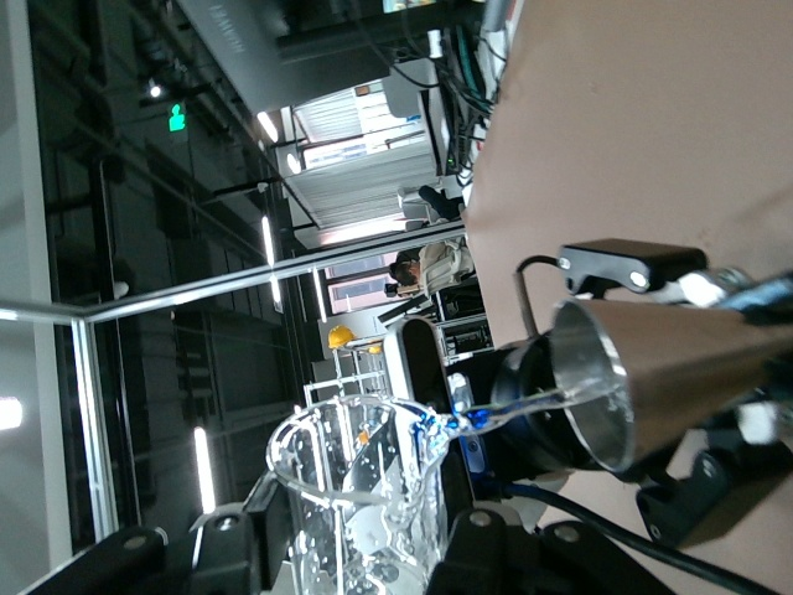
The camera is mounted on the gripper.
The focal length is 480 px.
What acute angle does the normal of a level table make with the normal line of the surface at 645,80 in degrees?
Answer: roughly 0 degrees
